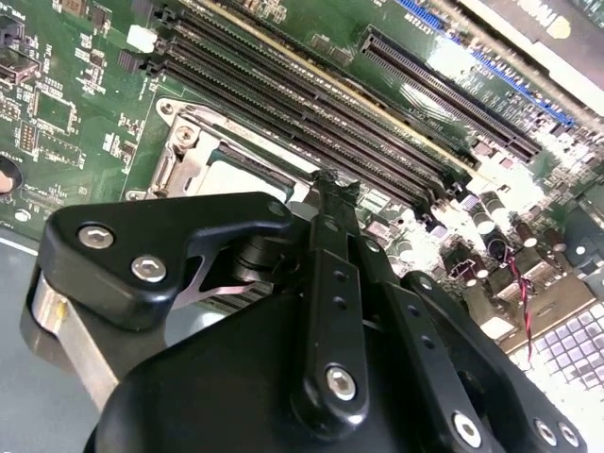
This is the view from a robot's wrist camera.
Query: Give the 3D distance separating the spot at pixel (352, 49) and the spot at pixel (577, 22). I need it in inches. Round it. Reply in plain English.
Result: Looks like 3 in.
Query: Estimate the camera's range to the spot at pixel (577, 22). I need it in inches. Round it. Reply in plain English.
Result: The depth is 3 in.
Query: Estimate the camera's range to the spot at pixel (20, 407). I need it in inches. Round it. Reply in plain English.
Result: 11 in or so.
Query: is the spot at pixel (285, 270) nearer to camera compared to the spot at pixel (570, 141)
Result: Yes
